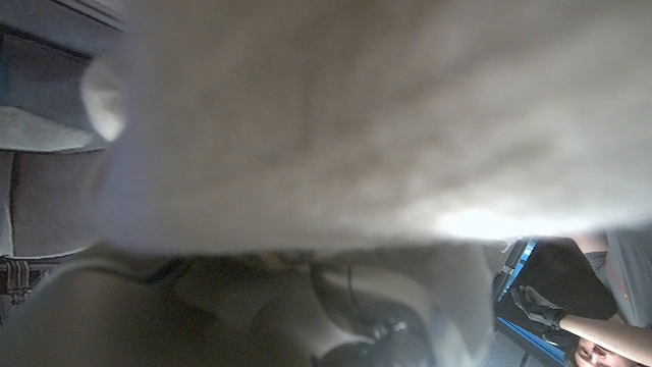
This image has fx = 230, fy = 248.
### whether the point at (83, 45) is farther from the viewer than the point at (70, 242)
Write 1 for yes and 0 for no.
0

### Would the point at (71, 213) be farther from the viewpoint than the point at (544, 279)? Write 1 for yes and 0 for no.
0

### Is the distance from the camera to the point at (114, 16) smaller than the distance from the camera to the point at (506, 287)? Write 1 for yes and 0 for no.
1

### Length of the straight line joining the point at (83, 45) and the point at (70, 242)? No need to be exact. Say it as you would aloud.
two hundred seventy-six millimetres

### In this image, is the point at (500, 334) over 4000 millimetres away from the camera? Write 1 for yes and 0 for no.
0

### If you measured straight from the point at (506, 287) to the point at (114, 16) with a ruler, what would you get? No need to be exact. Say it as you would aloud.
two thousand seven hundred ninety millimetres

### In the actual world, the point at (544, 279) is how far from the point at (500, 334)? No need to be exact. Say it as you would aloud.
five hundred fifty-six millimetres

